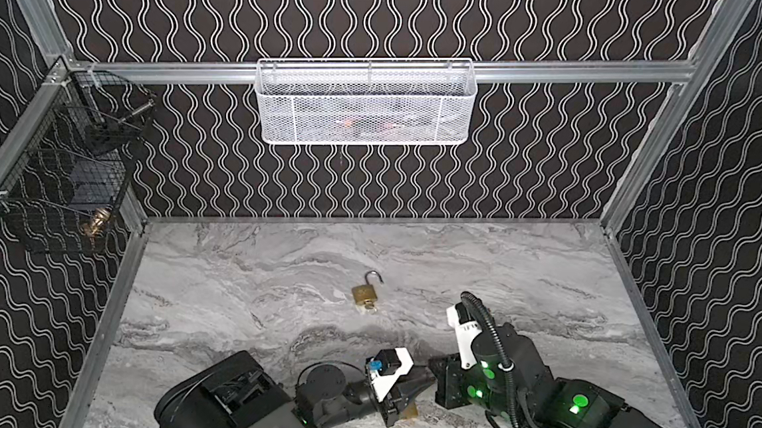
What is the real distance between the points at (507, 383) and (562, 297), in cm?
60.6
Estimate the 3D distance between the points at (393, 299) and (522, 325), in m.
0.278
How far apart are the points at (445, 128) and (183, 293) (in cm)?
65.4
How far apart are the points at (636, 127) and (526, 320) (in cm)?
48.2
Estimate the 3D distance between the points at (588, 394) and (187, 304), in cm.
81.3
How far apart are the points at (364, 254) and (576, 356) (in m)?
0.499
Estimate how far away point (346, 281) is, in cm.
112.2
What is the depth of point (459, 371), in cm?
67.6
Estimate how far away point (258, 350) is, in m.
1.006
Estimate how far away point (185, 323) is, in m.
1.052
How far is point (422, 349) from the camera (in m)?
1.004
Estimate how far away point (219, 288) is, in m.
1.103
